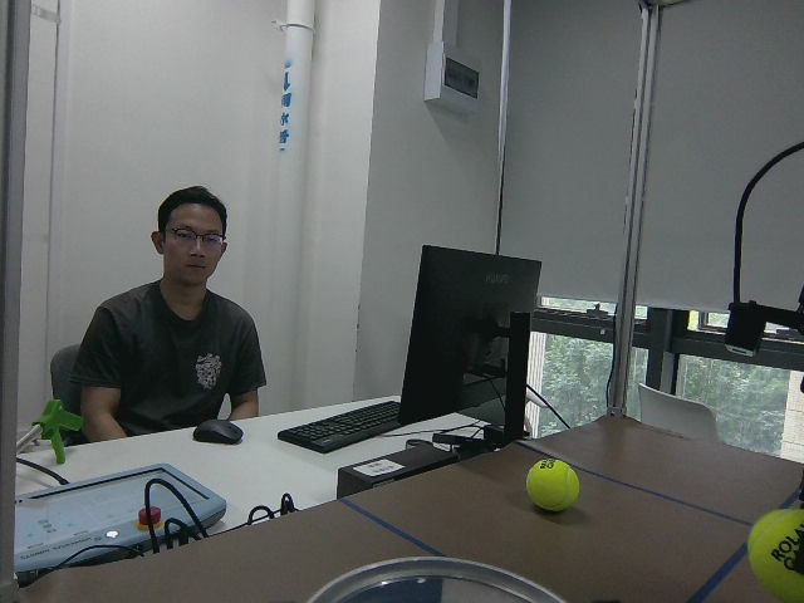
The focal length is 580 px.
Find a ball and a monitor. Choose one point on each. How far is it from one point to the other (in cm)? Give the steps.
Ball: pixel (554, 489), depth ≈ 75.9 cm
Monitor: pixel (467, 354), depth ≈ 113.5 cm
Difference in the image plane ≈ 15.9 cm
Depth difference = 113.5 - 75.9 = 37.6 cm
Distance = sqrt(difference in the image plane^2 + depth difference^2) = sqrt(15.9^2 + 37.6^2) = 40.8 cm
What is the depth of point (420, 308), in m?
0.98
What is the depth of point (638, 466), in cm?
97.8
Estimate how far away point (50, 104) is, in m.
2.01
